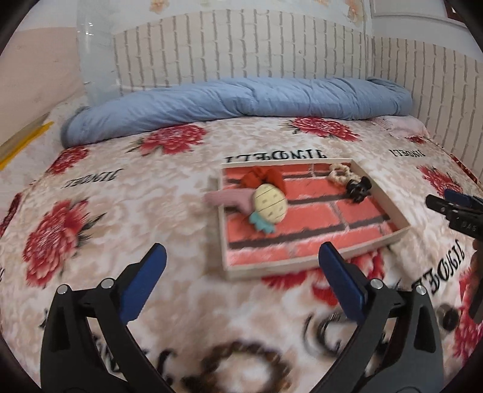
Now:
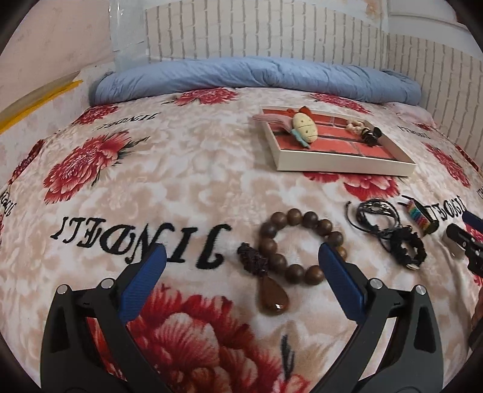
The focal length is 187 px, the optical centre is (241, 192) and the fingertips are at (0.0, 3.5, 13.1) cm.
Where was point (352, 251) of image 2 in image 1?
[300, 377]
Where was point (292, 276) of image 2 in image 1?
out of view
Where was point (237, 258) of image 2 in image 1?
[182, 386]
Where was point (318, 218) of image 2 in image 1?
[264, 349]
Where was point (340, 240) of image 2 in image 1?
[285, 372]
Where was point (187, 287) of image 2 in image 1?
out of view
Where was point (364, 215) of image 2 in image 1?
[326, 331]
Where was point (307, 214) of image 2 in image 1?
[253, 346]
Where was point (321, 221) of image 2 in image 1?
[268, 353]
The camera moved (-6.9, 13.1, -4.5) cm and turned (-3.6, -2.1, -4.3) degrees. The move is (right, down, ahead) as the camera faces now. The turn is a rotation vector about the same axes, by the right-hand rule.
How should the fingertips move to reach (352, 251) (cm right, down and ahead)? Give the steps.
Match in image 1: (300, 377)
Lens distortion: too large to triangulate
Estimated depth ≈ 17.5 cm
Right of the camera ≈ 12.5 cm
Down from the camera ≈ 6.6 cm
Offset = (right, down, depth) − fingertips = (12.5, 6.6, 17.5) − (0.0, 3.5, 13.1) = (12.5, 3.1, 4.4) cm
Between the fingers? no
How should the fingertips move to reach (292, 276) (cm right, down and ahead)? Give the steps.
Match in image 1: out of view, so can't triangulate
Estimated depth ≈ 15.1 cm
Right of the camera ≈ 4.6 cm
Down from the camera ≈ 7.6 cm
Offset = (right, down, depth) − fingertips = (4.6, 7.6, 15.1) − (0.0, 3.5, 13.1) = (4.6, 4.1, 2.0) cm
Between the fingers? no
